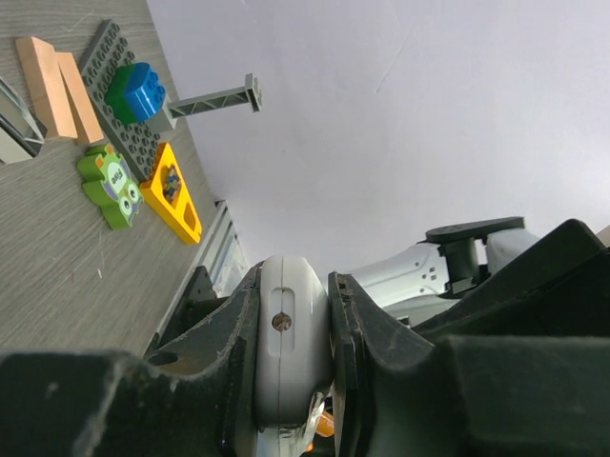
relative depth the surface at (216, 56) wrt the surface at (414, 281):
134 mm
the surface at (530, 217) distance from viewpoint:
775 mm
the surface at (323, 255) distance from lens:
812 mm
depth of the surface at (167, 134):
563 mm
